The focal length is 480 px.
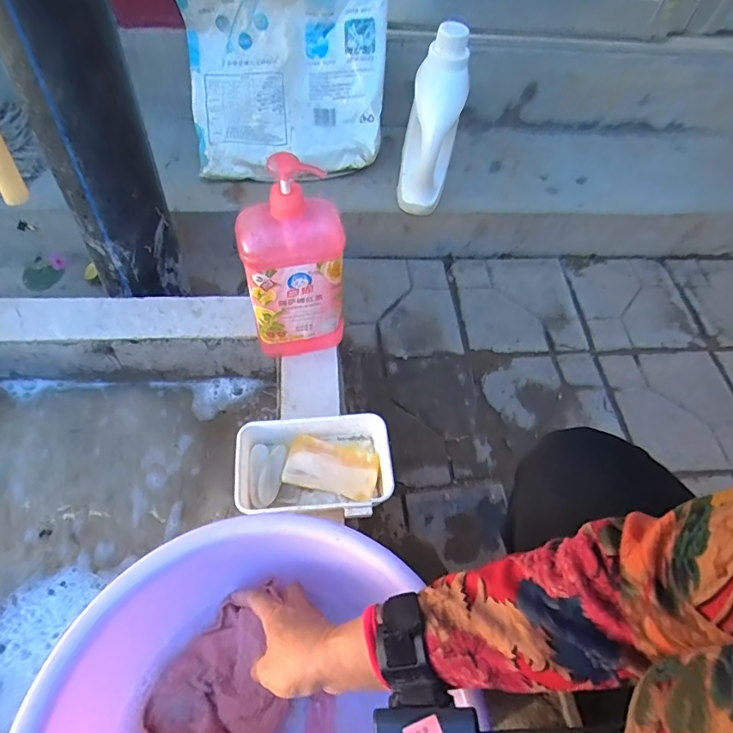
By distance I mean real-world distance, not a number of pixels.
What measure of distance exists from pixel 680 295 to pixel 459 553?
0.777 metres

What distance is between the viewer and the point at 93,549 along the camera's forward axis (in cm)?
64.1

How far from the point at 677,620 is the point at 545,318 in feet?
2.574

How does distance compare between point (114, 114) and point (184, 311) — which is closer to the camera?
point (114, 114)

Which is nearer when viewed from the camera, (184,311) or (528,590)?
(528,590)

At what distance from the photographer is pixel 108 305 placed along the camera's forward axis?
71.5cm

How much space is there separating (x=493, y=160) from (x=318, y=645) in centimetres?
97.4

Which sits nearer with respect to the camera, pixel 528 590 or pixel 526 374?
pixel 528 590

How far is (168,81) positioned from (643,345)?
1.018m

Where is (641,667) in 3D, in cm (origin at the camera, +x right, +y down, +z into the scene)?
(16.3, 17.8, 28.5)

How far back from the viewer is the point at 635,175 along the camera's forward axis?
1123 mm

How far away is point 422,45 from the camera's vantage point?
881mm

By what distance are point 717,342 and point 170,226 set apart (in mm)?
1051

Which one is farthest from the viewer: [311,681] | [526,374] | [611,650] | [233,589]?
[526,374]

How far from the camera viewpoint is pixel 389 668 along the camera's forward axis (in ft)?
1.083

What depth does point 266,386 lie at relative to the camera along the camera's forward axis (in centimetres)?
78.6

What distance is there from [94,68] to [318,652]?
62.3cm

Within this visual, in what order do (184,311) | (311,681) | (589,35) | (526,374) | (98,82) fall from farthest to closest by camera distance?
(589,35) > (526,374) > (184,311) > (98,82) > (311,681)

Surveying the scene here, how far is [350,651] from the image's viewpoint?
0.348m

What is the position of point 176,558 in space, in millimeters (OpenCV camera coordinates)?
(-171, 172, 433)

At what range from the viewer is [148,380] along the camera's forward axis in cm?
77.4

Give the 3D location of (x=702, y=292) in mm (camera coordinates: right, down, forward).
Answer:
(741, -164, 1065)

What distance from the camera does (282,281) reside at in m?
0.545
